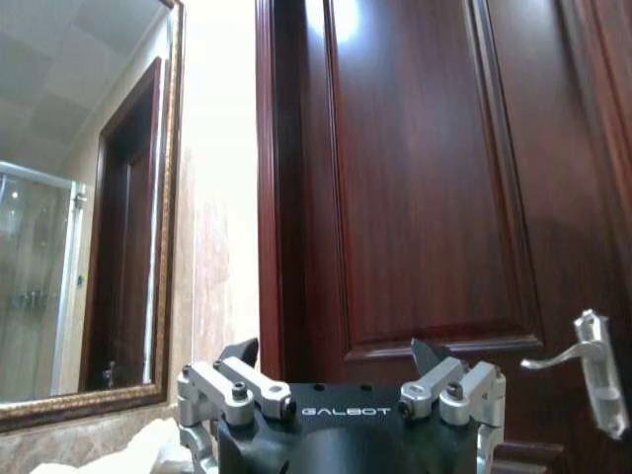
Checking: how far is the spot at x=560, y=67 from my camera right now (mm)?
596mm
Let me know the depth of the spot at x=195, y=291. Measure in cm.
112.7cm
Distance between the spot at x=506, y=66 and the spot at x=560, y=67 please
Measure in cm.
9.5cm
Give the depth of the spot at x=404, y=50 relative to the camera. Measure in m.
0.827m
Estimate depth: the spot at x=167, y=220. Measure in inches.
41.9in
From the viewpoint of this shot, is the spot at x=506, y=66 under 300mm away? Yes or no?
No
